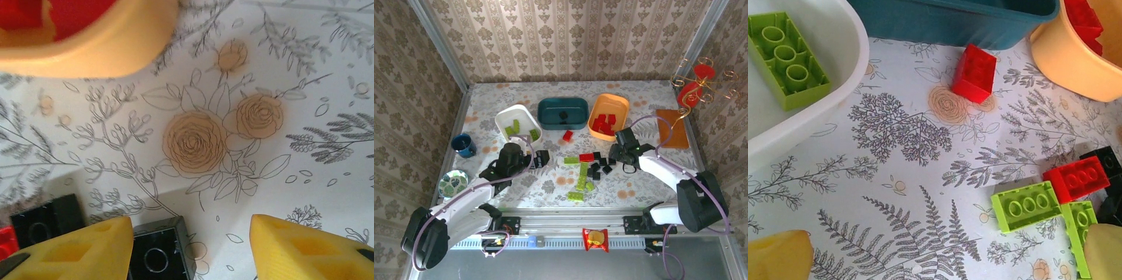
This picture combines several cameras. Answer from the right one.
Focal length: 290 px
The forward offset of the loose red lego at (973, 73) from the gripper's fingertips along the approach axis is 19.1 centimeters.
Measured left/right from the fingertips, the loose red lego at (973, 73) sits 2.6 centimeters to the right.
